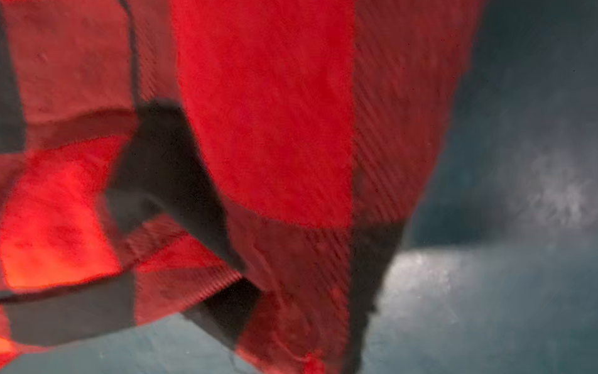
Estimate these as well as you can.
Please tell me the depth of point (41, 107) as seen from the camera. In centimetres, please. Roughly is fine. Digits only.
Answer: 10
Please tell me the depth of point (521, 190) as seen from the camera. In centimetres, please. Roughly is fine. Digits only.
Answer: 11
Please tell me the depth of point (505, 252) as seen from the camera. In centimetres, please. Roughly is fine. Digits only.
Answer: 12
Please tell me the depth of point (10, 253) as seen from the camera. In centimetres, please. Roughly is fine. Digits only.
Answer: 10
